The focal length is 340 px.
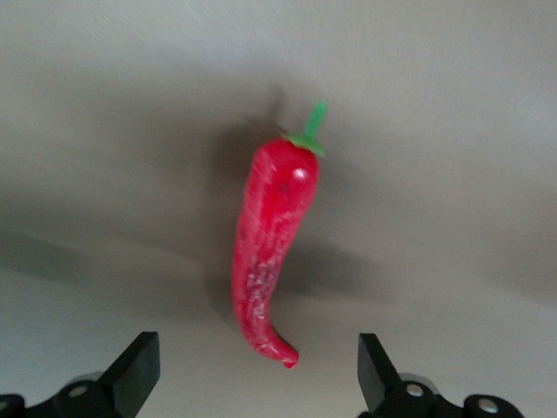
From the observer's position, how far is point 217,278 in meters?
0.19

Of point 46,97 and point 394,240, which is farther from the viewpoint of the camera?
point 394,240

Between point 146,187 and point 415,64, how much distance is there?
0.465ft

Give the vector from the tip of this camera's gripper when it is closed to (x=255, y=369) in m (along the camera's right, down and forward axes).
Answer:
(-0.007, 0.046, 0.068)

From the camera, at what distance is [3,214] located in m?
0.16

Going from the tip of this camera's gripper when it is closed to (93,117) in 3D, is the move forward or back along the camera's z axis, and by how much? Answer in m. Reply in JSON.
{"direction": "back", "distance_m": 0.018}

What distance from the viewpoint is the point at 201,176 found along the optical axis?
0.535 feet

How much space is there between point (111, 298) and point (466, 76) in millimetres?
221

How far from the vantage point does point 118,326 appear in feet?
0.64

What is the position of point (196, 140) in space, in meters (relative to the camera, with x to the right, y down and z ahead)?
(-0.039, -0.033, 0.156)

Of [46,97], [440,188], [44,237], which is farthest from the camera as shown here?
[440,188]

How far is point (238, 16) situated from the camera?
137 mm

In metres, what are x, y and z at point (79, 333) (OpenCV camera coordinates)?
(-0.117, 0.070, 0.194)

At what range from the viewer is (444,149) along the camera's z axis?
18.3 cm

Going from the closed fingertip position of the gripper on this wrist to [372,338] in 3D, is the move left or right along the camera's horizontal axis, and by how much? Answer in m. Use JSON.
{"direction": "right", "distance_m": 0.049}

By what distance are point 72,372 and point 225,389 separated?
0.10m

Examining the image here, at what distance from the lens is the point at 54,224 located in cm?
16.4

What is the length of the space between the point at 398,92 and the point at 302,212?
0.250ft

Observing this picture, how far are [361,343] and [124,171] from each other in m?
0.13

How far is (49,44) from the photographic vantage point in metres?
0.13

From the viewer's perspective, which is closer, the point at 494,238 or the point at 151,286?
the point at 151,286

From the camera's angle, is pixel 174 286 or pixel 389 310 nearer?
pixel 174 286

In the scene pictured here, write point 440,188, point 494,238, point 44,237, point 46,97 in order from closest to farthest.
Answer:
1. point 46,97
2. point 44,237
3. point 440,188
4. point 494,238

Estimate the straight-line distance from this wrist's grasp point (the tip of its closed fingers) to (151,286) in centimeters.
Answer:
6.8

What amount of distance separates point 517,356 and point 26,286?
1.179ft

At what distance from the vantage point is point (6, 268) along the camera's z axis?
0.557ft

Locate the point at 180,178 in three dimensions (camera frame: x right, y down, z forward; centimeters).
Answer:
(-4.8, -1.7, 16.2)
